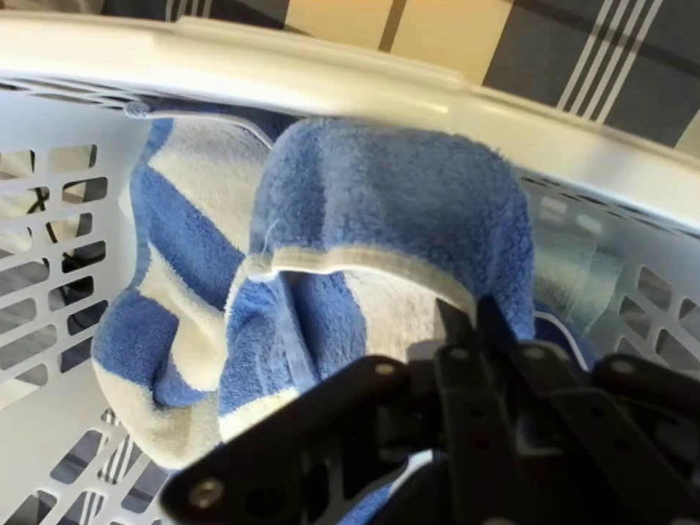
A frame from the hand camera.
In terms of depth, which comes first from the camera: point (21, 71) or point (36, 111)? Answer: Point (21, 71)
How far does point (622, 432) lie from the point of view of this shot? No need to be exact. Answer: About 9 centimeters
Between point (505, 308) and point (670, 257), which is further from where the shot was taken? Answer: Point (670, 257)
